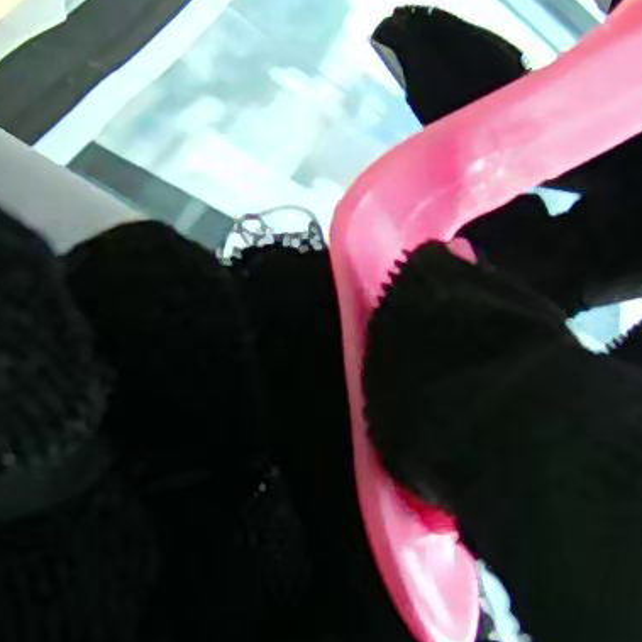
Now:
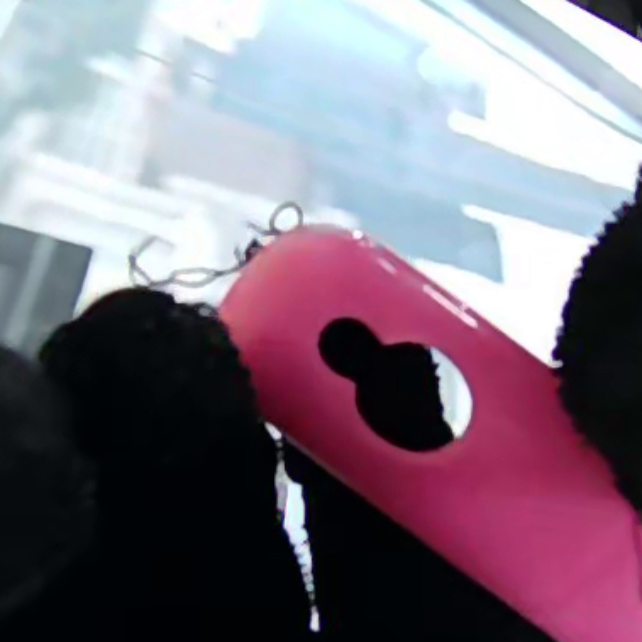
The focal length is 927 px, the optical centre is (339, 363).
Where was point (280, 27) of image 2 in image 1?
hidden
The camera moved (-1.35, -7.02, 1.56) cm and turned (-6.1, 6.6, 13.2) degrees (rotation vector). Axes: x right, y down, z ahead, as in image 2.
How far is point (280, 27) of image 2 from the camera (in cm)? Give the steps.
Same point in image 1: hidden, so can't triangulate
Depth by eye ≈ 92.9 cm
